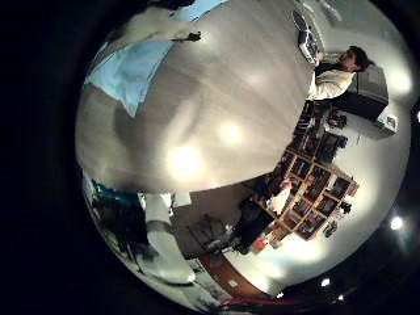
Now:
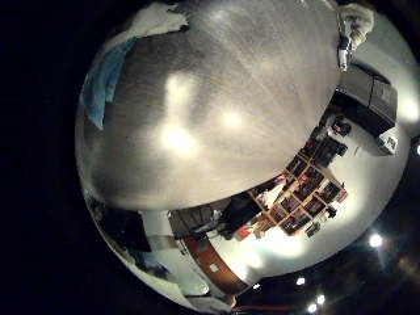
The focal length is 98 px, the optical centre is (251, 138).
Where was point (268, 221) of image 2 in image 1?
[282, 228]
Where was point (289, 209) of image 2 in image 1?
[302, 213]
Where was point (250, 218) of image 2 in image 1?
[263, 229]
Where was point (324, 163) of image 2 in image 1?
[328, 159]
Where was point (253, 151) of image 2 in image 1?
[228, 140]
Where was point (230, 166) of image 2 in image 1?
[210, 151]
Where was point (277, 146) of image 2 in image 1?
[253, 137]
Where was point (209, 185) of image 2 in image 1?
[196, 169]
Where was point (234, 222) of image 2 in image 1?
[247, 235]
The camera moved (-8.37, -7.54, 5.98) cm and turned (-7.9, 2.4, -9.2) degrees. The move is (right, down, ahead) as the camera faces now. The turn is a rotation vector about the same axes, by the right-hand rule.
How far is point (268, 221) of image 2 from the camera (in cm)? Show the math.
Same point in image 1: (282, 228)
Lens distortion: too large to triangulate
Estimated depth ~ 185.3 cm
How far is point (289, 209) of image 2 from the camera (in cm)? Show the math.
Same point in image 1: (302, 213)
Lens distortion: too large to triangulate
Estimated depth ~ 170.5 cm
